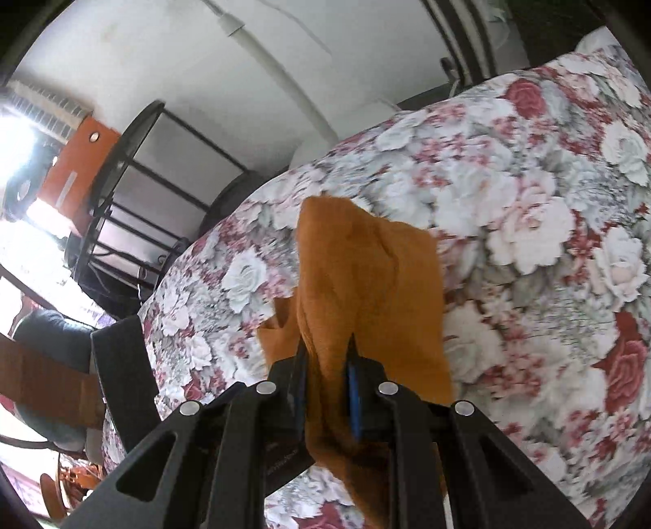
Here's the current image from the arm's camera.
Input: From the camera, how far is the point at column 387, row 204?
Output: 0.253 metres
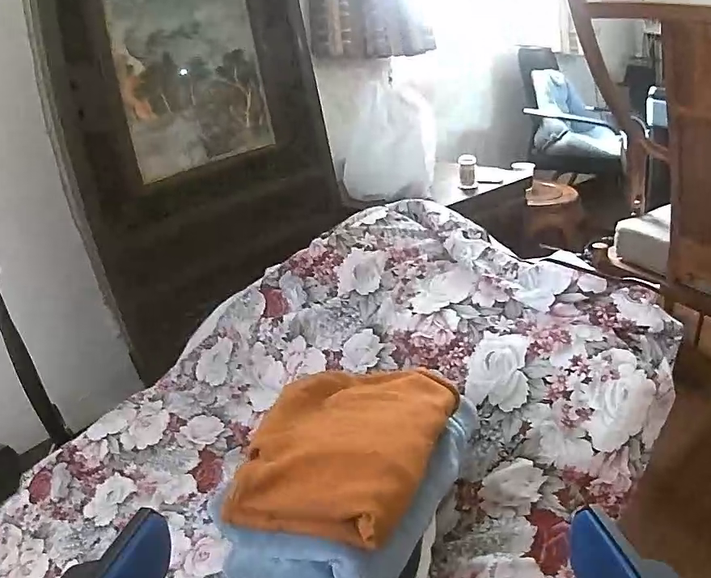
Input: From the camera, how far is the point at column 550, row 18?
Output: 2.093 metres
